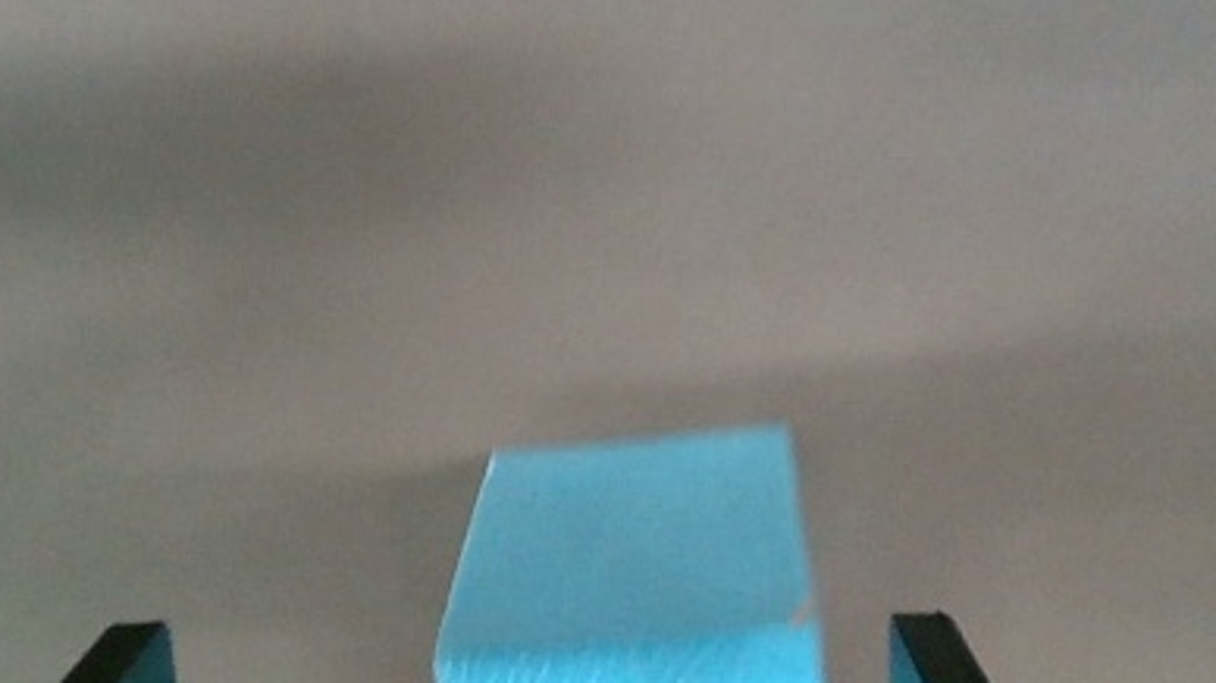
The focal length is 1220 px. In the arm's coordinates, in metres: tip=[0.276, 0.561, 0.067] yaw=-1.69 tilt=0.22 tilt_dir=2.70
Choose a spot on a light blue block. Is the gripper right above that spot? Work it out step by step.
Light blue block: pixel (640, 675)
Where the gripper would land: (540, 624)
Gap right in the image ~ 0.014 m
Gap up in the image ~ -0.006 m
Image right, in the arm's axes = (cos(yaw), sin(yaw)) = (cos(-1.69), sin(-1.69)) = (-0.119, -0.993)
Image up, in the arm's axes = (-sin(yaw), cos(yaw)) = (0.993, -0.119)
Move = gap right * image right + gap up * image up = 0.014 * (-0.119, -0.993) + (-0.006) * (0.993, -0.119) = (-0.008, -0.013) m
Goal = tip + move = (0.276, 0.561) + (-0.008, -0.013) = (0.268, 0.548) m
Distance to move = sqrt((-0.008)**2 + (-0.013)**2) = 0.015 m
Lined up (within 0.02 m)? 0.015 < 0.02, so yes
